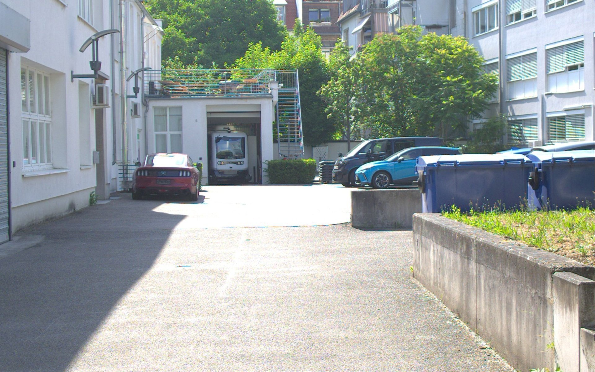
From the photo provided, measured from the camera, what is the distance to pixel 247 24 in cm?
7803

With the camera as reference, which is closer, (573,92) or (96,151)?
(96,151)

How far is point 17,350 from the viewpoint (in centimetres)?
841

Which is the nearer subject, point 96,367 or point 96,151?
point 96,367

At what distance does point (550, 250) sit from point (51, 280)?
7083mm

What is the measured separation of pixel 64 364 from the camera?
25.6 feet

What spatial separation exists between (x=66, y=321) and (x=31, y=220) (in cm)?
975

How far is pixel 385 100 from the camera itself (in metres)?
55.5

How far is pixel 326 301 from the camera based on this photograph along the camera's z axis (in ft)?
34.4

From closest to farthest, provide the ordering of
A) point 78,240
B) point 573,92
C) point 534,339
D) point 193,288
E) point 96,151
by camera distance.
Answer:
point 534,339 < point 193,288 < point 78,240 < point 96,151 < point 573,92

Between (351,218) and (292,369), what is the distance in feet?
49.8

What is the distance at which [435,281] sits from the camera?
10.6 m

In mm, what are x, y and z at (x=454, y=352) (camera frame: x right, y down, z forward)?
(1204, 1277, 8022)

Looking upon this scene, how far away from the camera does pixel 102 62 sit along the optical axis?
91.9 ft

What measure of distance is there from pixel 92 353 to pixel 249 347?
122 cm

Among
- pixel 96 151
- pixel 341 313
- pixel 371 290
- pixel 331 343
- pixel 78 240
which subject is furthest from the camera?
pixel 96 151

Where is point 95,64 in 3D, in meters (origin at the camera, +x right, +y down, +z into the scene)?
(-5.03, -2.95, 26.69)

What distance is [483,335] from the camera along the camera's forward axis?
8.41 m

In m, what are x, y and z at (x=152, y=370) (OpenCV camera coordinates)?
(-1.03, 1.34, 7.64)

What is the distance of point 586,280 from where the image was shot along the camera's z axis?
622 cm

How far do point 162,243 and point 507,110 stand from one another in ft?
132

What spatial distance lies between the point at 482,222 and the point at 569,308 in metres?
4.42

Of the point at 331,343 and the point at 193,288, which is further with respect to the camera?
the point at 193,288
